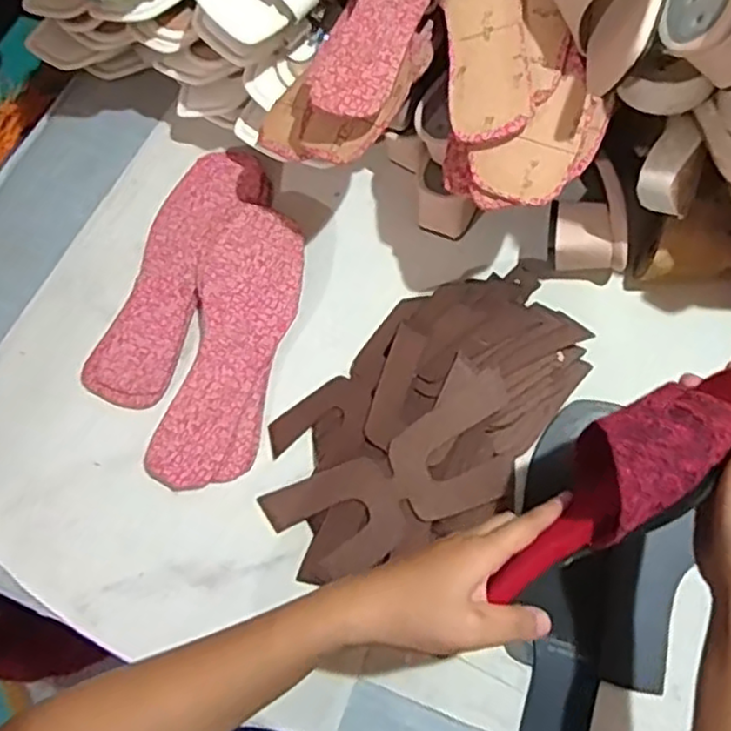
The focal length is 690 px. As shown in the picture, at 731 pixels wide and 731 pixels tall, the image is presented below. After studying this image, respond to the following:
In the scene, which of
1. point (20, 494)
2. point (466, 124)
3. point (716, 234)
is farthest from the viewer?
point (20, 494)

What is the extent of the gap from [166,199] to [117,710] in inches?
17.28

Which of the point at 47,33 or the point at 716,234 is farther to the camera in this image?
the point at 47,33

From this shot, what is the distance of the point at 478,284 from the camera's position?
57.5 cm

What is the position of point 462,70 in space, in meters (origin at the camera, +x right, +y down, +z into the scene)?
(0.071, -0.214, 0.475)

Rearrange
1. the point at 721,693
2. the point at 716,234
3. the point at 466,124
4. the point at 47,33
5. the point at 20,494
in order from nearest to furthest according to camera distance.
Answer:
the point at 721,693 → the point at 466,124 → the point at 716,234 → the point at 20,494 → the point at 47,33

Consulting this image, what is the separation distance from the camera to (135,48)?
72.2 centimetres

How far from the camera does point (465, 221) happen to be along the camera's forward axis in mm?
629

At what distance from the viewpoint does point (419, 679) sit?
0.51 metres

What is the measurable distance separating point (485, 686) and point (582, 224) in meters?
0.36

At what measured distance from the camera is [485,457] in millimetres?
523

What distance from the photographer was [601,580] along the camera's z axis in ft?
1.69

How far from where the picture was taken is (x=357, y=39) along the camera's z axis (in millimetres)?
487

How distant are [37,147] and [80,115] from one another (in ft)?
0.18

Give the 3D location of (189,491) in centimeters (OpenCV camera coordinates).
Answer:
(-13.8, 9.8, 57.8)

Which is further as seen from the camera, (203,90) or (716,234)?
(203,90)

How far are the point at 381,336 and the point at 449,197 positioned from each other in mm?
135

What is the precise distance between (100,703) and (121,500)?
0.23m

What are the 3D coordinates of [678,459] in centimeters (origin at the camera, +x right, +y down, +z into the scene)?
(16.6, 4.9, 35.9)

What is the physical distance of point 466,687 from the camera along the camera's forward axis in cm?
50.9

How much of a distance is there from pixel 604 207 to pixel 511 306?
116mm

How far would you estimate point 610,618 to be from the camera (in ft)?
1.67

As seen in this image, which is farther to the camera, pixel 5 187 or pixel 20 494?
pixel 5 187
